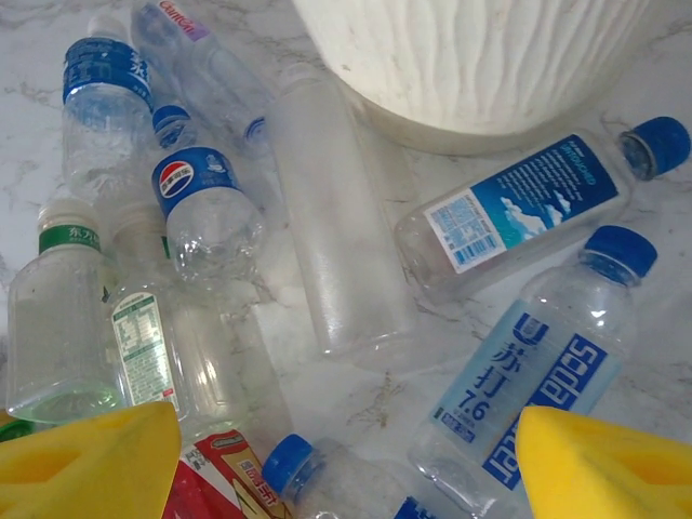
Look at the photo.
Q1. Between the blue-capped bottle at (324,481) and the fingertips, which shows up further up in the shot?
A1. The fingertips are further up in the shot.

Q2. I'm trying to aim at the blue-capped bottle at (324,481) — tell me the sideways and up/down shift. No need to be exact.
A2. Go 13 millimeters left and 134 millimeters down.

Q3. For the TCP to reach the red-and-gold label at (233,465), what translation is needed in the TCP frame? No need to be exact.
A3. That's 63 millimeters left, 126 millimeters down and 94 millimeters forward.

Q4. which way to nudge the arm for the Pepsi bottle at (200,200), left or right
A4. Easy: left.

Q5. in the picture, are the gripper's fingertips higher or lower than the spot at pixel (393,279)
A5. In the picture, the gripper's fingertips appear lower than the spot at pixel (393,279).

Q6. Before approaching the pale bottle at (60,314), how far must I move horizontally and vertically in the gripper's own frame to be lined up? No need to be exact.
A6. To line the gripper up with the pale bottle at (60,314) in its own frame, it should move 182 millimeters left and 68 millimeters down.

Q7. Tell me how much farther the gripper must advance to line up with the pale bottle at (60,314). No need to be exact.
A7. 155 millimeters ahead.

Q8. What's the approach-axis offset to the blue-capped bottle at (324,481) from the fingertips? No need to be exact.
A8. Estimated 91 millimeters.

